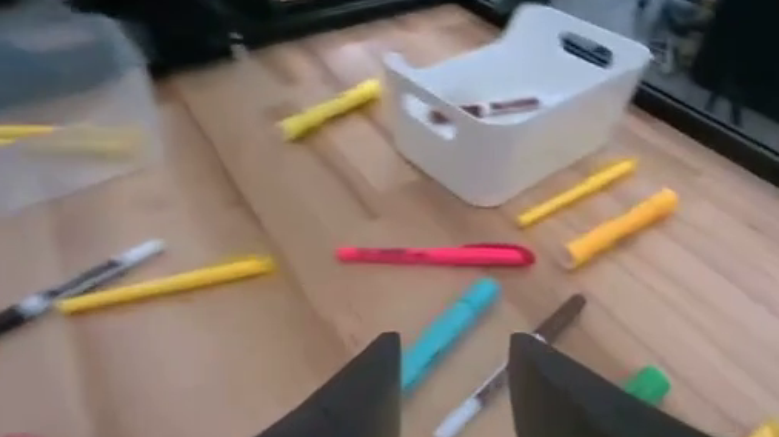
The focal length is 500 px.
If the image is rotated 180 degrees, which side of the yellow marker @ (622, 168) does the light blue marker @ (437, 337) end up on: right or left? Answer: right
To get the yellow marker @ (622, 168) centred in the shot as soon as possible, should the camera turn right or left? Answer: right
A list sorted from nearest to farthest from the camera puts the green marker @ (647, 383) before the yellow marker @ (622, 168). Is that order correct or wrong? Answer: correct
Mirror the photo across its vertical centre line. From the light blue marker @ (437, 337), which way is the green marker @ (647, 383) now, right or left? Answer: left
